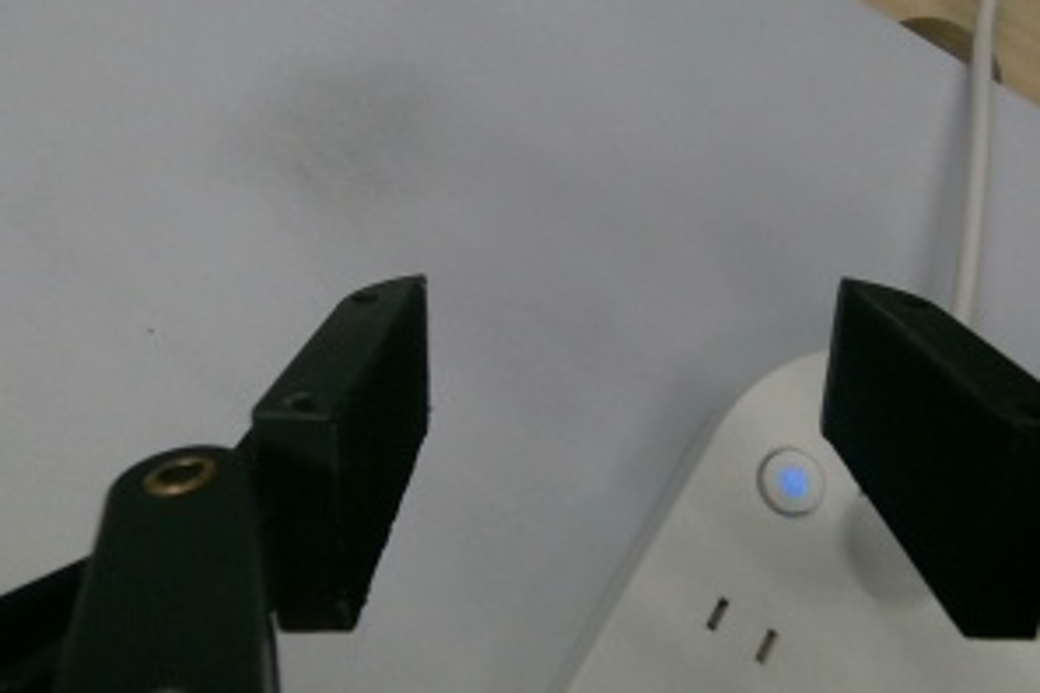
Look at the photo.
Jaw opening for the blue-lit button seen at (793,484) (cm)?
roughly 1.5 centimeters
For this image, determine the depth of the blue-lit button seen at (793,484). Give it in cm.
roughly 18.4 centimeters
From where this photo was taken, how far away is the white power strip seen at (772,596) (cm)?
roughly 17.5 centimeters
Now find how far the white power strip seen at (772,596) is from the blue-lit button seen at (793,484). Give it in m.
roughly 0.026 meters
